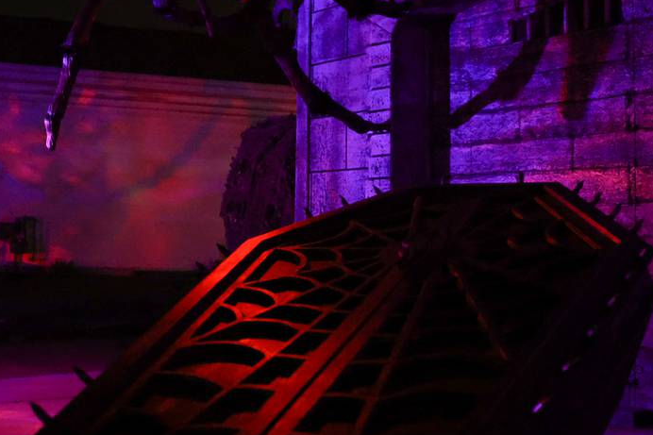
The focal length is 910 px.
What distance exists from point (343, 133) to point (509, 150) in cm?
158

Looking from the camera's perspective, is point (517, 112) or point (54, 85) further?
point (54, 85)

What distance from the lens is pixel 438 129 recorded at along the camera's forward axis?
709 cm

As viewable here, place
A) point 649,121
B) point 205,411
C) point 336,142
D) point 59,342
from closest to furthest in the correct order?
point 205,411, point 649,121, point 336,142, point 59,342

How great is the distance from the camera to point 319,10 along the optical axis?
7889mm

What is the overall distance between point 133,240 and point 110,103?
3008 mm

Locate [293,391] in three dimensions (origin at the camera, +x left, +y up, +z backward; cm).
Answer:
(9, -45, -241)

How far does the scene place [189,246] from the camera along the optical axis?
789 inches

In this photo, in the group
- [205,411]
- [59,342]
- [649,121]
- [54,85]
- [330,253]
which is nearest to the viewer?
[205,411]

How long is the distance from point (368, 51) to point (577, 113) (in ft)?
6.17

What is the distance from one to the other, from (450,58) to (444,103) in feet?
1.14

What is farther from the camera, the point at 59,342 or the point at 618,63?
the point at 59,342

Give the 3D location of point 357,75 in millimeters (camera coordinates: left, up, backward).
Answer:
(-249, 1178, -7472)

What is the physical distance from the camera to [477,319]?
104 inches

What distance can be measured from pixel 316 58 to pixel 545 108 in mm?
2331

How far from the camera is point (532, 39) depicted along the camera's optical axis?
254 inches

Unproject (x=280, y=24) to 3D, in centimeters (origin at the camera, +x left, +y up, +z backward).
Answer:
(45, 189, -876)

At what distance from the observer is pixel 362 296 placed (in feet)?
9.64

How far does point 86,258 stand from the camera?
62.4ft

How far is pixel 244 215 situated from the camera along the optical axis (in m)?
10.5

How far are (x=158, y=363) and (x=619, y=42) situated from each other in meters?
4.30

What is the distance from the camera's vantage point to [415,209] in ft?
11.2

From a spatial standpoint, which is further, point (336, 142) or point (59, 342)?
point (59, 342)
